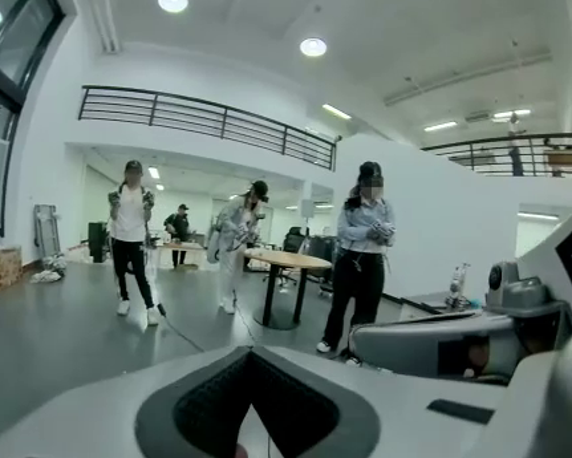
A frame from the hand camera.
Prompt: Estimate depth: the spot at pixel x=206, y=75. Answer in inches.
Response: 150.5 inches

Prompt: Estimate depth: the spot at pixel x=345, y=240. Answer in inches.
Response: 62.9 inches

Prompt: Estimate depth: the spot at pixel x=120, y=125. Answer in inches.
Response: 114.6 inches

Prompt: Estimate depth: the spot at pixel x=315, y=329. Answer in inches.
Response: 84.2 inches

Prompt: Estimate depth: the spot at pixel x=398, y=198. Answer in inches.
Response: 157.2 inches

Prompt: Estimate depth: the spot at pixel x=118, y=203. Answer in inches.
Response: 59.2 inches

